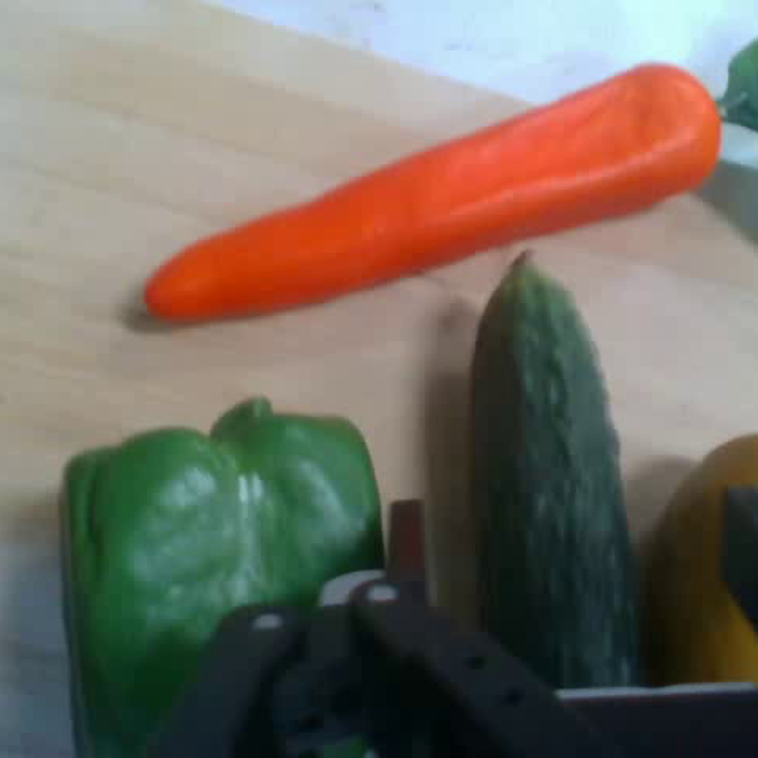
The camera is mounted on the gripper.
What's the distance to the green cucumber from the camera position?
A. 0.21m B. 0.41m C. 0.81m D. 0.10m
A.
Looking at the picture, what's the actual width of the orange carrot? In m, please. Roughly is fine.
0.03m
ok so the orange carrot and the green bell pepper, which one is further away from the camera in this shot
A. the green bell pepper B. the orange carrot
B.
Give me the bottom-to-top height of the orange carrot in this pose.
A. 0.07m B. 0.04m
B.
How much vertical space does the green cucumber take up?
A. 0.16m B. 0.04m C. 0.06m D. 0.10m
C.
